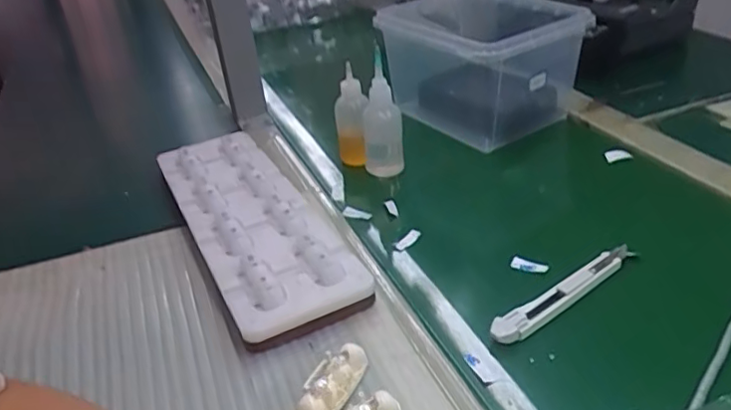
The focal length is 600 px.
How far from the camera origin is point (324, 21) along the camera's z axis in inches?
44.82

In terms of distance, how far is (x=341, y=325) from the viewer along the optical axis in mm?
418

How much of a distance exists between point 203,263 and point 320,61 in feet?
2.502

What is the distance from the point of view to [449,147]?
0.620 meters

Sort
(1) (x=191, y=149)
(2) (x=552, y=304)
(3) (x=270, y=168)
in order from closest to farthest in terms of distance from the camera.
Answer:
(2) (x=552, y=304), (3) (x=270, y=168), (1) (x=191, y=149)

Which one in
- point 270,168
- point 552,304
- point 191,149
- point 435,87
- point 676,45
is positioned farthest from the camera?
point 676,45

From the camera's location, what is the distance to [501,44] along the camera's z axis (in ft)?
1.865

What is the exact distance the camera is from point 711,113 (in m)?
0.648

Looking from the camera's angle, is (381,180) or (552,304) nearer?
(552,304)

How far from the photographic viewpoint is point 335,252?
464 millimetres

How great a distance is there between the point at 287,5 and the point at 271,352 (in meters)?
0.878

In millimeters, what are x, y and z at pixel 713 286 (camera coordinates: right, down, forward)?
(259, 60, 445)

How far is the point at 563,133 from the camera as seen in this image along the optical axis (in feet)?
2.213

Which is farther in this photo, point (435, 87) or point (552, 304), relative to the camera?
point (435, 87)

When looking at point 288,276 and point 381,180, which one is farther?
point 381,180

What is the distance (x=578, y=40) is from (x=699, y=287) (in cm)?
29.2

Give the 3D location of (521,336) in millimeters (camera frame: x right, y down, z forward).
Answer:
(104, 88, 398)

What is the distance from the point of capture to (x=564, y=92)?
2.165ft

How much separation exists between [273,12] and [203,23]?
0.161m

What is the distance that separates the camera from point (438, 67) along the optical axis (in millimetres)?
706

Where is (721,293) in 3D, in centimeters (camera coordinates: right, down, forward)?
(26.3, 6.5, 44.2)

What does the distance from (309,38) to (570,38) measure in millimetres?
612

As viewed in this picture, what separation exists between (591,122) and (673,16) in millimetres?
295
